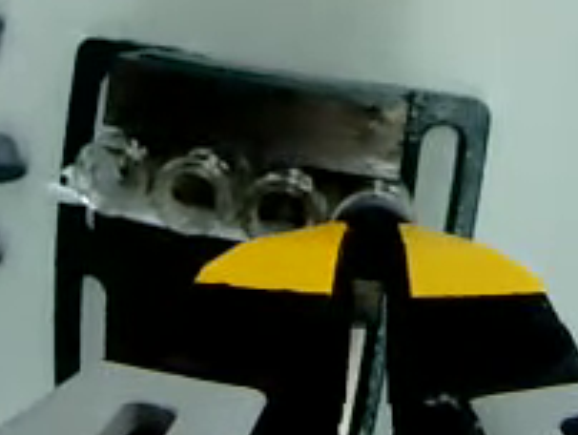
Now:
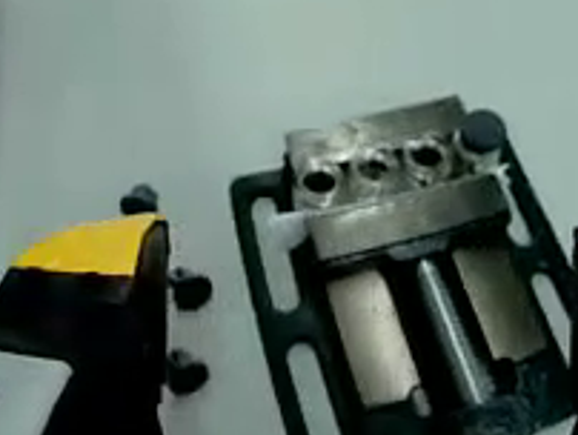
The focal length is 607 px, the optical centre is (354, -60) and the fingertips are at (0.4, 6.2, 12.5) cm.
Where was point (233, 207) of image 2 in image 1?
[75, 72]
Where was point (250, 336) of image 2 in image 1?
[46, 235]
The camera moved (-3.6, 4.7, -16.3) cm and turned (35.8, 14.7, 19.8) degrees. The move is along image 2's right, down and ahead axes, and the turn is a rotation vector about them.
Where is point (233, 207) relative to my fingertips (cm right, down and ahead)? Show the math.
Match in image 1: (75, 72)
Lens distortion: large, but it mostly cancels out here
With the camera's turn undone = (75, 72) rotated by (-35.8, -14.7, -19.8) degrees = (-194, 981)
Shift in y = 981 - 207 = 774 px
Pixels from centre = 981 - (-60) = 1041 px
Depth = (focal length · move down - pixels from centre · move ahead) / shift = (607 · 4.7 - 1041 · (-16.3)) / 774 = (2852.9 - (-16968.3)) / 774 = 19821.2 / 774 = 25.6 cm
Right of the camera ≈ -5.6 cm
Down from the camera ≈ 12.3 cm
From the fingertips = (right, down, depth) - fingertips = (-5.6, 12.3, 25.6) - (0.4, 6.2, 12.5) = (-6.0, 6.1, 13.1) cm
Would closing now pinch that exact spot? no
